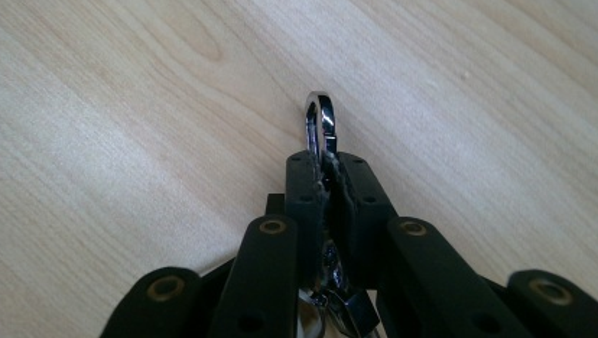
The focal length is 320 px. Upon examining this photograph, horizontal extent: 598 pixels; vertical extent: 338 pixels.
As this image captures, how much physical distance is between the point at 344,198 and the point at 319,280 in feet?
0.07

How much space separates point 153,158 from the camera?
0.364ft

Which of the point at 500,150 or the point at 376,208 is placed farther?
the point at 500,150

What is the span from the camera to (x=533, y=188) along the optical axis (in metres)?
0.12

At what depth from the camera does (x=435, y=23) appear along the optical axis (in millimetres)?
117

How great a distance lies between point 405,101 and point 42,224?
136 millimetres

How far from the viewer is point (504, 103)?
0.385 feet

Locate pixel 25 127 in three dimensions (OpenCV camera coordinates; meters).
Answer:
(-0.096, -0.014, 0.109)

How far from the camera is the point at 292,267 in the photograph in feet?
0.20

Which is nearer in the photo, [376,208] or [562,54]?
[376,208]

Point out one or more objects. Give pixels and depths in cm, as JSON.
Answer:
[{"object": "worktop", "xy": [136, 103], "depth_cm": 11.1}, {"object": "shiny metal clip", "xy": [319, 124], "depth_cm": 8.8}]

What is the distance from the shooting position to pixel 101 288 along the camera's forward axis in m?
0.11

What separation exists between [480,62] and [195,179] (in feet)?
0.37

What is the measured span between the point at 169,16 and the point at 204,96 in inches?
1.24

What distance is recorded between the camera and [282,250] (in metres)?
0.07

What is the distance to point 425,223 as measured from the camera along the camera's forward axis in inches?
2.91

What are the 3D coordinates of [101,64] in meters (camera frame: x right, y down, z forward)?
(-0.070, -0.037, 0.111)
